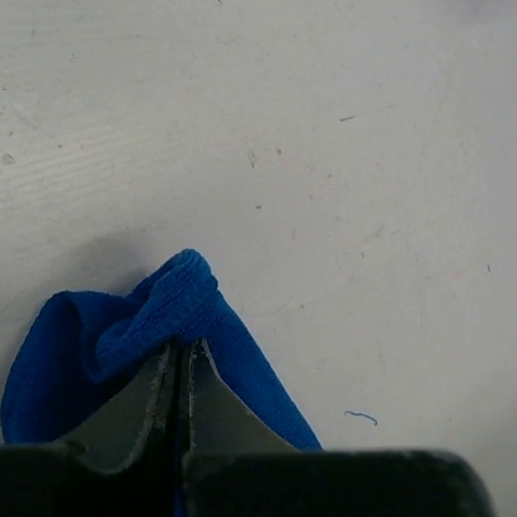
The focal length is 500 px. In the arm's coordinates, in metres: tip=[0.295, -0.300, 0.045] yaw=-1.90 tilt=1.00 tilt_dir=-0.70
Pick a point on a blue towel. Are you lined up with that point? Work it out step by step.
Blue towel: pixel (90, 338)
Going straight down, the gripper lands at: (139, 336)
Gap right in the image ≈ -0.025 m
Gap up in the image ≈ 0.002 m
Image right, in the arm's axes = (cos(yaw), sin(yaw)) = (cos(-1.90), sin(-1.90)) = (-0.323, -0.946)
Image up, in the arm's axes = (-sin(yaw), cos(yaw)) = (0.946, -0.323)
Move = gap right × image right + gap up × image up = -0.025 × (-0.323, -0.946) + 0.002 × (0.946, -0.323) = (0.010, 0.023) m
Goal = tip + move = (0.295, -0.300) + (0.010, 0.023) = (0.305, -0.277) m
Distance to move = √(0.010² + 0.023²) = 0.025 m
Lined up (within 0.02 m)? 0.025 ≥ 0.02, so no
